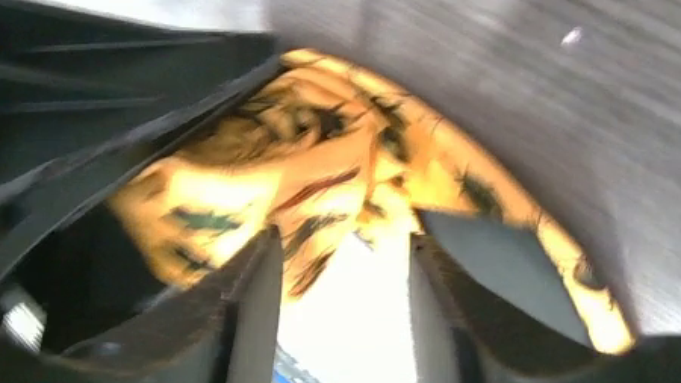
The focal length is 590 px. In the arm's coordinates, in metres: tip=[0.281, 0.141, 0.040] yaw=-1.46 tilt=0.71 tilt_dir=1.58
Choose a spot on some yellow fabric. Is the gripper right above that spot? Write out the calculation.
Yellow fabric: at (332, 153)
Where the gripper would land: (406, 187)
Offset right in the image ≈ -0.011 m
Offset up in the image ≈ 0.019 m
Image right, in the arm's axes = (cos(yaw), sin(yaw)) = (cos(-1.46), sin(-1.46)) = (0.111, -0.994)
Image up, in the arm's axes = (-sin(yaw), cos(yaw)) = (0.994, 0.111)
Move = offset right × image right + offset up × image up = -0.011 × (0.111, -0.994) + 0.019 × (0.994, 0.111) = (0.018, 0.013) m
Target = tip + move = (0.281, 0.141) + (0.018, 0.013) = (0.299, 0.154) m
Distance to move = √(0.018² + 0.013²) = 0.022 m
Lined up (within 0.02 m)? 0.022 ≥ 0.02, so no
